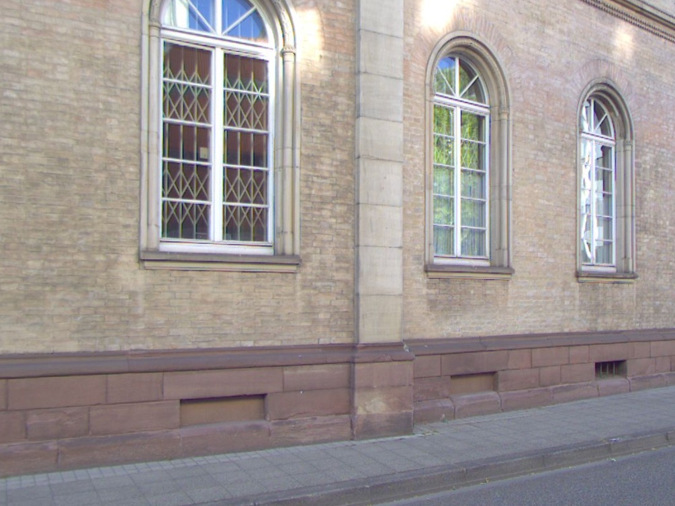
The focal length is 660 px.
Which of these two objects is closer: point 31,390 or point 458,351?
point 31,390

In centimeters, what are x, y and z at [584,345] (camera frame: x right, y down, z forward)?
(363, 130, 953)

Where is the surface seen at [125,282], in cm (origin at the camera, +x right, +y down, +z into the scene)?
(-188, 25, 596)

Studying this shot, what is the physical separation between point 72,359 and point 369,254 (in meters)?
3.03

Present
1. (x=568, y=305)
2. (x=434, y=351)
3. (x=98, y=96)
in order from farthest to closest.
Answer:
(x=568, y=305) → (x=434, y=351) → (x=98, y=96)

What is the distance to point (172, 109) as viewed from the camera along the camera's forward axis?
261 inches

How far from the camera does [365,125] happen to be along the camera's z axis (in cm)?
701

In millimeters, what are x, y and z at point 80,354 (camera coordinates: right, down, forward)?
(-2200, 843, 5736)

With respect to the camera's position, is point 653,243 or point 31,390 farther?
point 653,243

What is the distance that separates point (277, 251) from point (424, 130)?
2.54 metres

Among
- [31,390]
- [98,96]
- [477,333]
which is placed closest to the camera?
[31,390]

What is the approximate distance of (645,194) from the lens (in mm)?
10769

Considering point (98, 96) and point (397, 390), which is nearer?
point (98, 96)

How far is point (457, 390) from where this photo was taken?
8018 mm

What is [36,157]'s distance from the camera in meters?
5.70

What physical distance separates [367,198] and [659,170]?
664 cm

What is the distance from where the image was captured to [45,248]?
567 centimetres

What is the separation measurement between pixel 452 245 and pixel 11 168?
509 cm

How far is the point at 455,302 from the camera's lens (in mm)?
8134

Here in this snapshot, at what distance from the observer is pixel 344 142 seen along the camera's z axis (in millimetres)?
7002

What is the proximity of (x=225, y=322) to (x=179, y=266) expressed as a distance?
2.22 feet

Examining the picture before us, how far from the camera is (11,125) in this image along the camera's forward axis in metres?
5.63

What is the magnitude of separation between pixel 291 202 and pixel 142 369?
6.91ft
